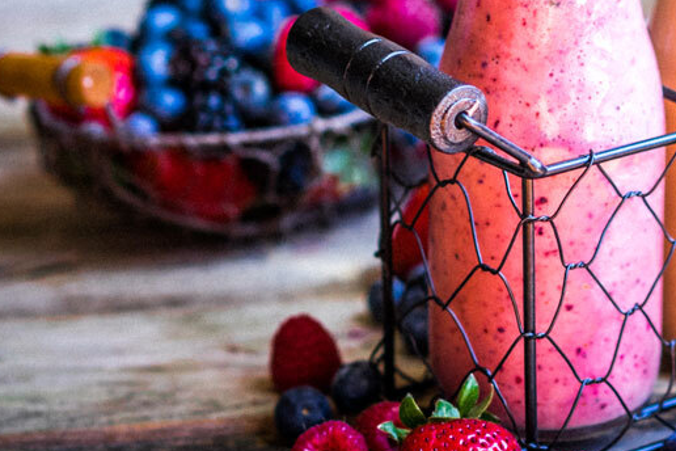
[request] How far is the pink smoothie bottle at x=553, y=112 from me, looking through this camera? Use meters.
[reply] I'd say 0.569 m.
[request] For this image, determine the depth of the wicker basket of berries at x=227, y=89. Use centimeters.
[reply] The camera is 69.8 cm from the wicker basket of berries at x=227, y=89.
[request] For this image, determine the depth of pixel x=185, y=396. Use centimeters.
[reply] The camera is 62.8 cm from pixel x=185, y=396.
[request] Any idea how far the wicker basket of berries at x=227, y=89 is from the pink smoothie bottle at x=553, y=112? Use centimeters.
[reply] Around 16.4 cm.
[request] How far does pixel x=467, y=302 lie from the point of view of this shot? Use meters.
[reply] 0.588 m.
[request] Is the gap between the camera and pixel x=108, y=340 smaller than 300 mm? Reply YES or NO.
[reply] NO
